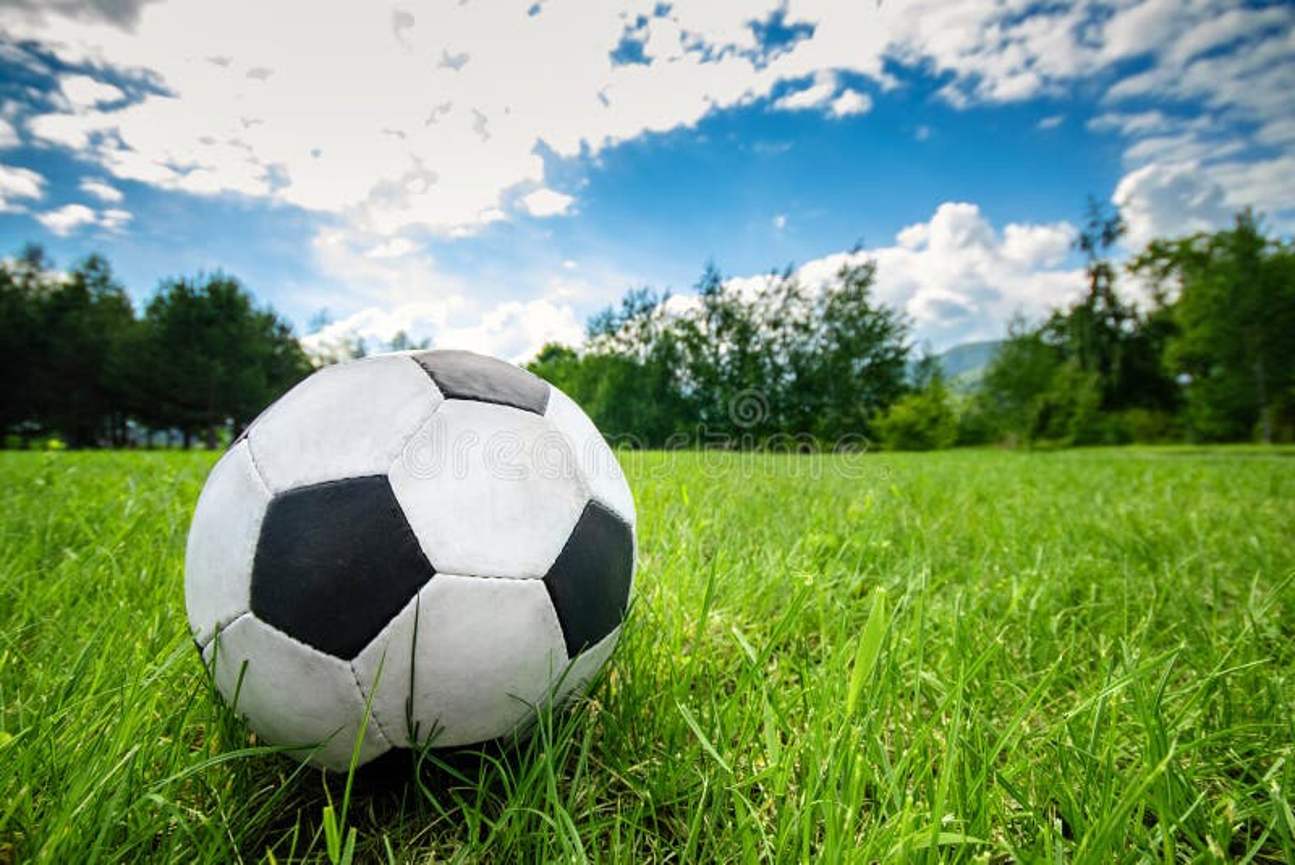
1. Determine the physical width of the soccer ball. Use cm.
It measures about 22.0 cm.
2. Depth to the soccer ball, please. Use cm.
Its depth is about 30.4 cm.
